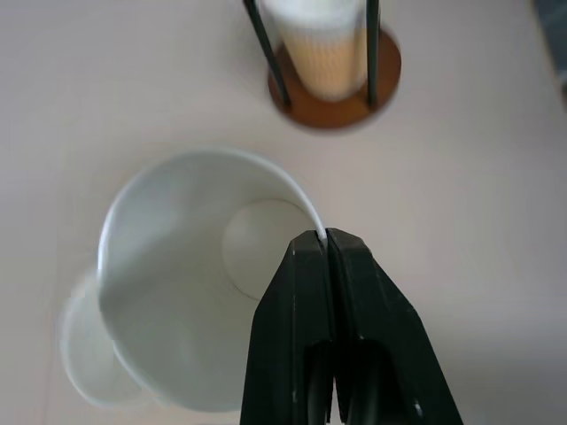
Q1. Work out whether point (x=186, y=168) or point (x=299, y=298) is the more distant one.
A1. Point (x=186, y=168).

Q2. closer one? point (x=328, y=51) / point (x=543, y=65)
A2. Point (x=328, y=51).

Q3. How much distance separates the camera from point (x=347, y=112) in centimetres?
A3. 27.6 cm.

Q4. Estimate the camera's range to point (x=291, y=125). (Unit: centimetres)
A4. 29.6 cm.

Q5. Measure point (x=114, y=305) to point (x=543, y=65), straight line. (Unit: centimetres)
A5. 32.4 cm.

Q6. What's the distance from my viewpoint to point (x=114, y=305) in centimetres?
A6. 10.4 cm.

